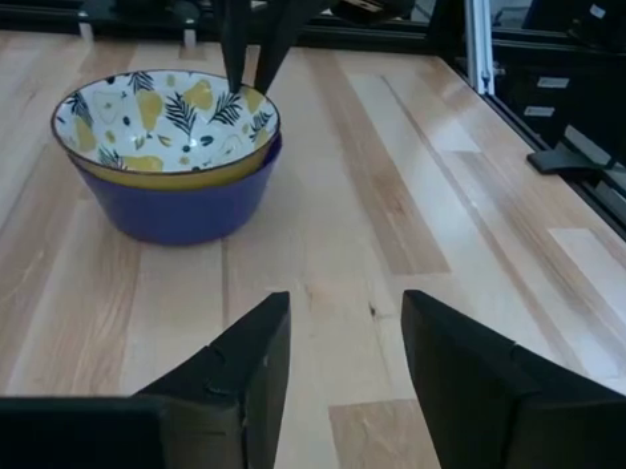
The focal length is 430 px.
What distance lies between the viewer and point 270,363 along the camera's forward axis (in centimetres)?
7.5

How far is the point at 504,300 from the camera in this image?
0.799ft

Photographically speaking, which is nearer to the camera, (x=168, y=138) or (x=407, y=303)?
(x=407, y=303)

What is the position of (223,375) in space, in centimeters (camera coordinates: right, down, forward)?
(-1.3, 2.1, 6.4)

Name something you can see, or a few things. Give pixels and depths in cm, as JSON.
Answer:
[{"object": "blue bowl", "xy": [177, 209], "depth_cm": 21.7}]

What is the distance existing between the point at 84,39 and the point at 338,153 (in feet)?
1.066

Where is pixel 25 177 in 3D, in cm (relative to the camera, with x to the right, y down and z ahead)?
(-18.6, -3.7, 27.6)

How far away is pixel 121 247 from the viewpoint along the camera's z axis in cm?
23.9

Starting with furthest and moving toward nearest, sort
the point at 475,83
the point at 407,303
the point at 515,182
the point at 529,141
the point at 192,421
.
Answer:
the point at 475,83 → the point at 529,141 → the point at 515,182 → the point at 407,303 → the point at 192,421

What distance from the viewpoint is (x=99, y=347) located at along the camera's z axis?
0.630 feet

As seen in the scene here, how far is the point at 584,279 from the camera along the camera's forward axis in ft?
0.870

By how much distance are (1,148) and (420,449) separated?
1.066 feet

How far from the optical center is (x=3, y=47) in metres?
0.423

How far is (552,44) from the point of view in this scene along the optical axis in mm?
572

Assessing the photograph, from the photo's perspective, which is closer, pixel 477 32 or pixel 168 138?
pixel 168 138

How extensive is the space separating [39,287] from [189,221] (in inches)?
3.17

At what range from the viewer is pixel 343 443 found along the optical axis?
0.173 metres

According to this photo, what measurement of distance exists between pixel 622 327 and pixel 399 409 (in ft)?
0.483
